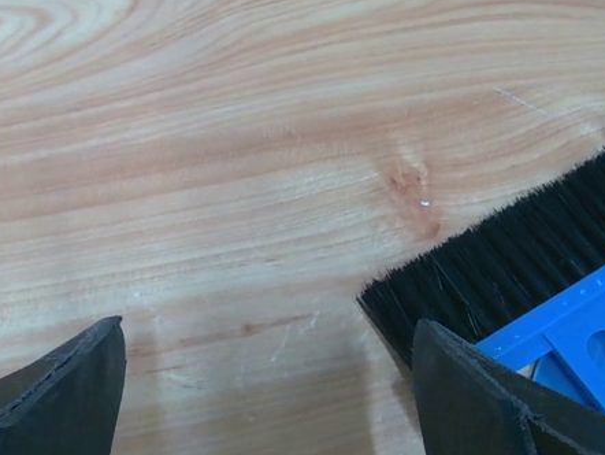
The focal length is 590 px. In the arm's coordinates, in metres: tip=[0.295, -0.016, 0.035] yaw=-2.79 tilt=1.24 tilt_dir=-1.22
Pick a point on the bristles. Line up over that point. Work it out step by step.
Bristles: at (519, 252)
Where the gripper would land: (267, 355)
Gap right in the picture ~ 0.076 m
Gap up in the picture ~ 0.031 m
Picture right, in the arm's axes = (cos(yaw), sin(yaw)) = (cos(-2.79), sin(-2.79)) = (-0.939, -0.344)
Picture up, in the arm's axes = (-sin(yaw), cos(yaw)) = (0.344, -0.939)
Move = gap right * picture right + gap up * picture up = 0.076 * (-0.939, -0.344) + 0.031 * (0.344, -0.939) = (-0.061, -0.055) m
New position = tip + move = (0.295, -0.016) + (-0.061, -0.055) = (0.234, -0.071) m
Distance to move = sqrt((-0.061)**2 + (-0.055)**2) = 0.082 m
Lined up to begin with (within 0.02 m)? 0.082 >= 0.02, so no
